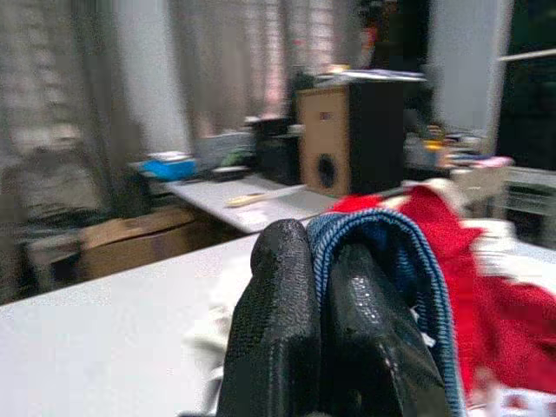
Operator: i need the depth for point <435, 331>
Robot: 7.5cm
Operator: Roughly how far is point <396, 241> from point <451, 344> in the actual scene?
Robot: 2.5cm
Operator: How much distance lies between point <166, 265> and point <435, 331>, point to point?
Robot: 73.2cm
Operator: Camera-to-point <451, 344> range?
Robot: 7.6cm
